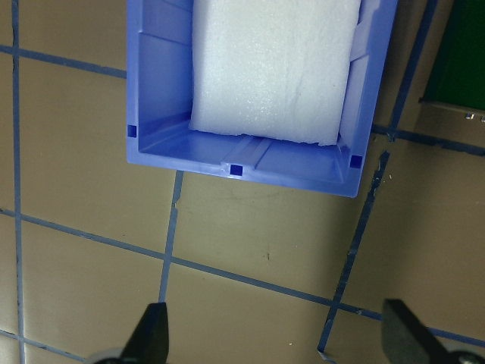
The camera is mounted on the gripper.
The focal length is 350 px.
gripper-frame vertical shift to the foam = up 163 mm
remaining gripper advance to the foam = 226 mm
